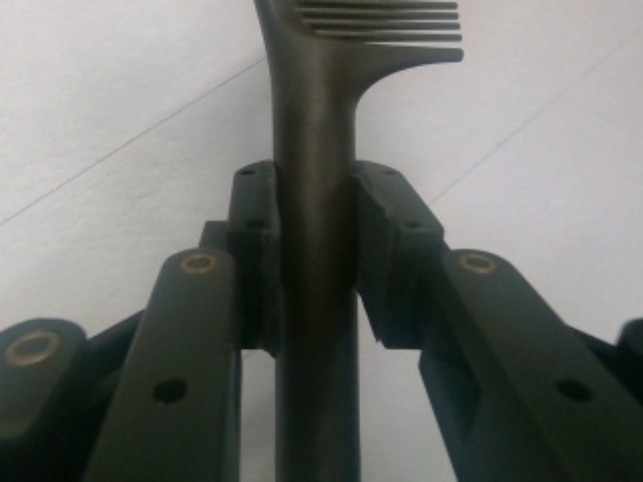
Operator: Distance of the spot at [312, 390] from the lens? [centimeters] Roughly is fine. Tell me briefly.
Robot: Along the camera's viewing axis, the spot at [312, 390] is 10 centimeters out.
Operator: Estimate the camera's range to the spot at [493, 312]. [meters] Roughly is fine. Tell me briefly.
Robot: From the lens, the spot at [493, 312] is about 0.07 meters away.
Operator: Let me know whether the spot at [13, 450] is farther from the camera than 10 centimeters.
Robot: nope
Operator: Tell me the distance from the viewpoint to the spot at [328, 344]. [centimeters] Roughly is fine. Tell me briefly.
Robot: Seen from the camera, the spot at [328, 344] lies at a depth of 10 centimeters.
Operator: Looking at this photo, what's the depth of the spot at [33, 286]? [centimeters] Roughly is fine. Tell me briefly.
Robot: The estimated depth of the spot at [33, 286] from the camera is 15 centimeters.
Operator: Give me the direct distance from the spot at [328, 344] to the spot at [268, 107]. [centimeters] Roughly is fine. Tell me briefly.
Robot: Measured point to point, the spot at [328, 344] and the spot at [268, 107] are 12 centimeters apart.
